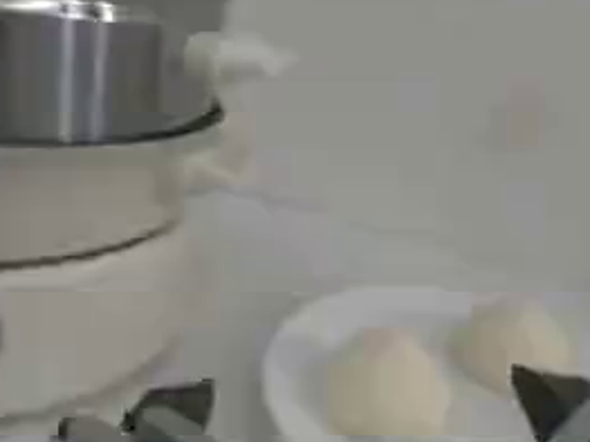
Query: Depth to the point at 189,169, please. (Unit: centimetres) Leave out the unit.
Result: 38.8
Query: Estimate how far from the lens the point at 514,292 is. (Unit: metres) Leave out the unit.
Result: 0.634
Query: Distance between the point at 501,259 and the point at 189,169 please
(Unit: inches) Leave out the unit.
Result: 16.5
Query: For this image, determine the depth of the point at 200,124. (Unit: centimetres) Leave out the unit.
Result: 39.7
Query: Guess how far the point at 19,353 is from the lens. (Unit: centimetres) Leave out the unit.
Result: 35.9
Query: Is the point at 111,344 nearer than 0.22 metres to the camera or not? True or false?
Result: false
